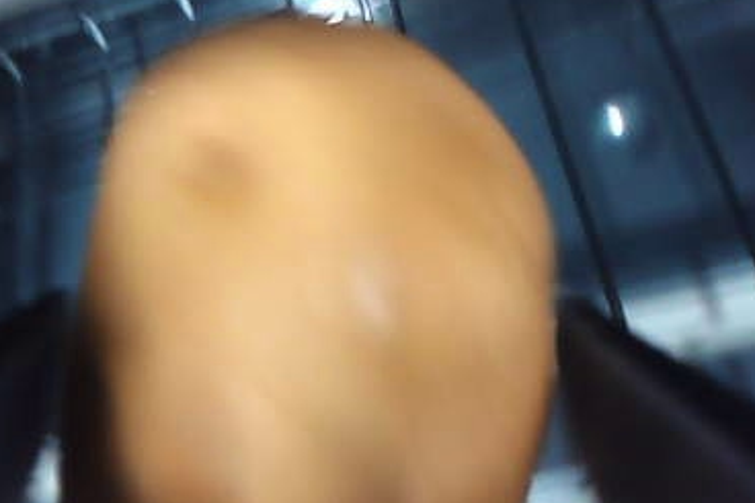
the potato distance from fingertips ... 41 mm.
